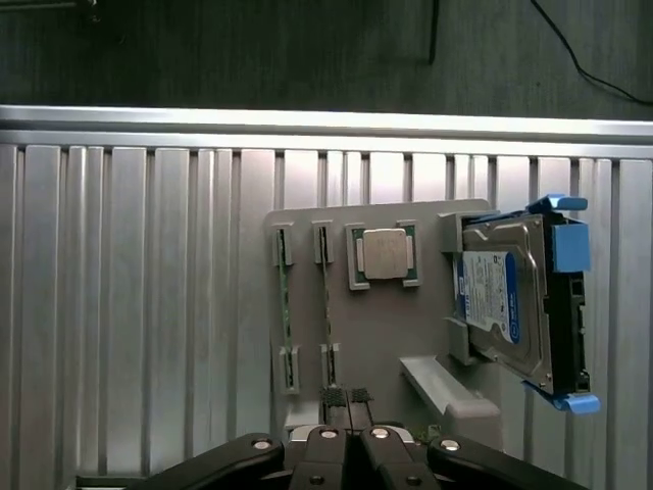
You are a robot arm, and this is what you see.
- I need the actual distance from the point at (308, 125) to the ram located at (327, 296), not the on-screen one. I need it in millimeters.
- 159 millimeters
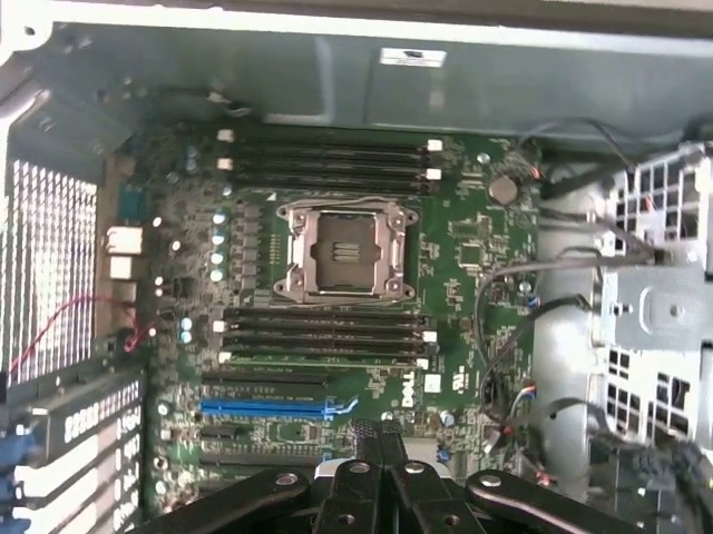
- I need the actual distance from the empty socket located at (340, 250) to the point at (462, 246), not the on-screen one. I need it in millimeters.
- 91 millimeters
